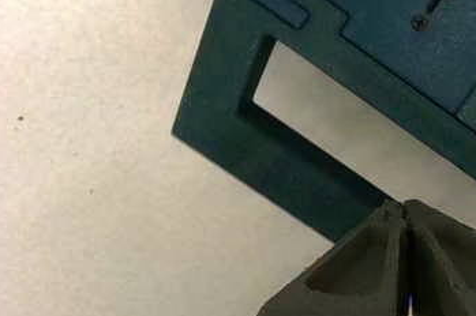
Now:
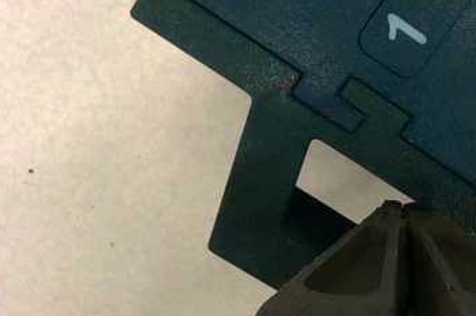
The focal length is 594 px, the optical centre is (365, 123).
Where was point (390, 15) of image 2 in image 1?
out of view
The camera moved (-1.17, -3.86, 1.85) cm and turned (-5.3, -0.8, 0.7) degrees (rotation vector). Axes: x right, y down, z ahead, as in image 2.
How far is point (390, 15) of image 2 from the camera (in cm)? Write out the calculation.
In image 1: out of view, so can't triangulate
Depth by eye ≈ 11.6 cm
